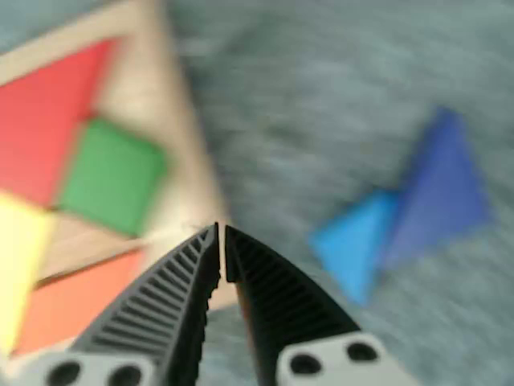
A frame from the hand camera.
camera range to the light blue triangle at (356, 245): 0.14 m
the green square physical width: 0.03 m
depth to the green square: 0.14 m
